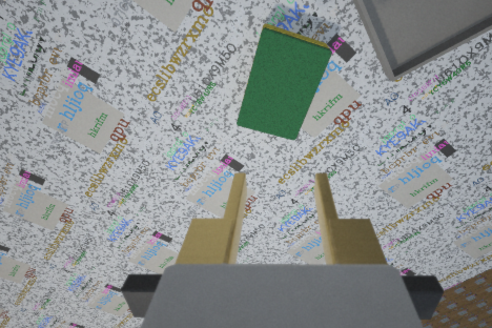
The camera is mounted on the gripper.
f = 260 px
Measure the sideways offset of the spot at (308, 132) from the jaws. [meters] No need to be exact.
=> From here, 0.03 meters to the right.
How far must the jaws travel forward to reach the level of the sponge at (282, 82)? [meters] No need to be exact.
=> Still 0.11 meters.
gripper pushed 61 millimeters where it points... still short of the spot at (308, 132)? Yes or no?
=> yes
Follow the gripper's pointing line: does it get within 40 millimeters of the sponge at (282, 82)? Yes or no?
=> yes
